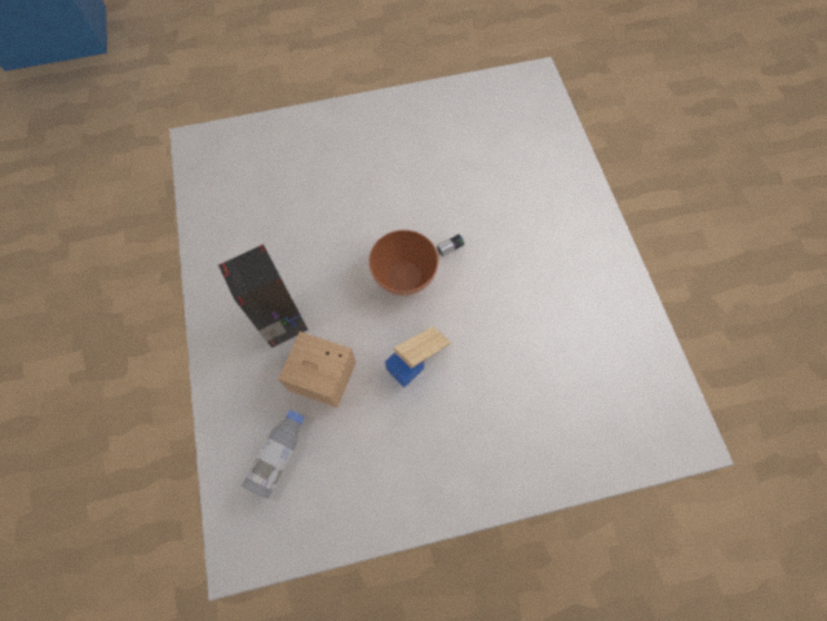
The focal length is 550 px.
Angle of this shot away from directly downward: 23 deg
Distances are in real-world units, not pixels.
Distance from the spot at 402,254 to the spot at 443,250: 81mm
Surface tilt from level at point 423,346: 38 deg
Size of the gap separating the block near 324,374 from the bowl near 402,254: 129mm
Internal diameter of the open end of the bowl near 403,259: 123mm
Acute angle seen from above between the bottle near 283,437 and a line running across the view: 65 deg
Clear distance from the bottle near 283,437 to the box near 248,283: 129mm
